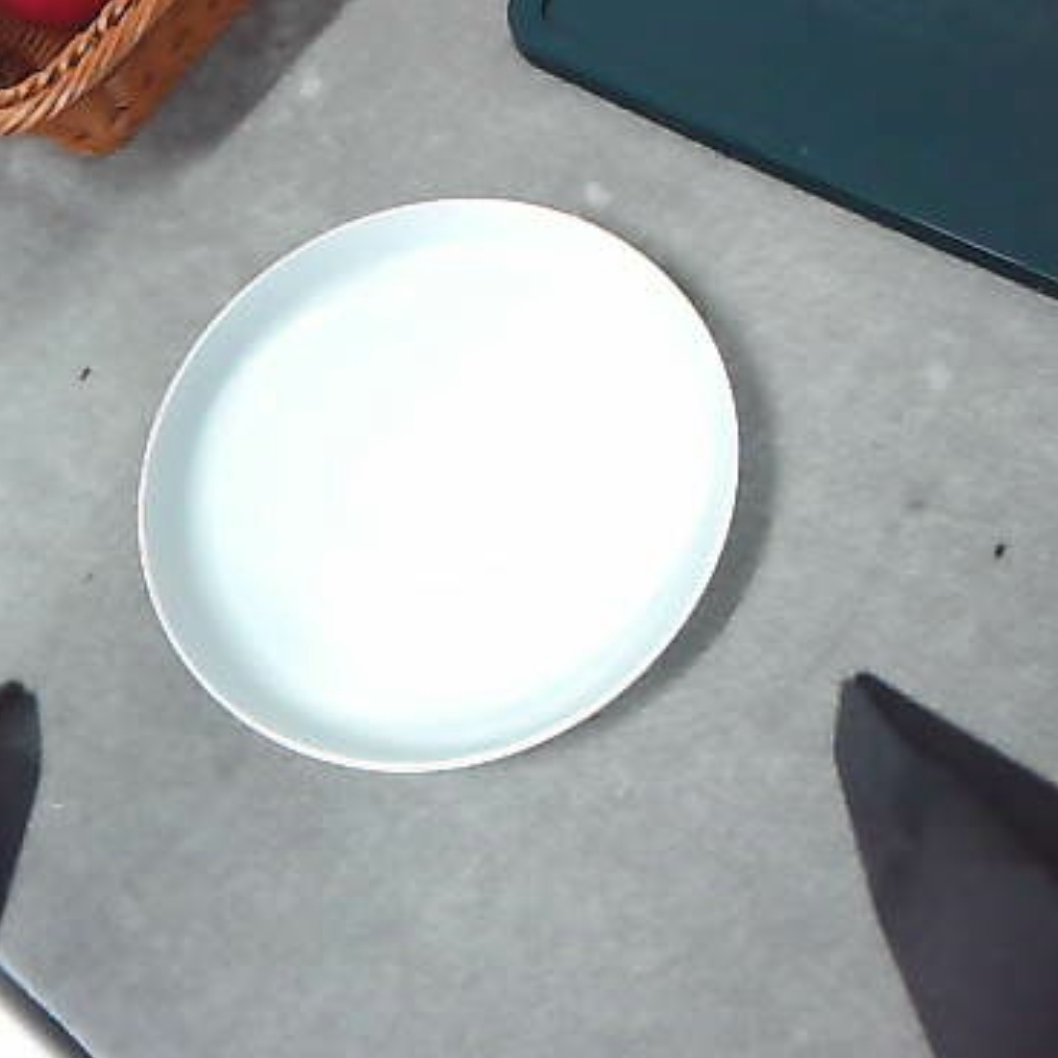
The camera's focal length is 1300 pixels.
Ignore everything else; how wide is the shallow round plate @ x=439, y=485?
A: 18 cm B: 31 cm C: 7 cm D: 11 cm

A

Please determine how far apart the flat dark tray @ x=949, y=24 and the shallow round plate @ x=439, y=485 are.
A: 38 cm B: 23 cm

B

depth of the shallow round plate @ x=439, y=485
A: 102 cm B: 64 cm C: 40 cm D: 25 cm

C

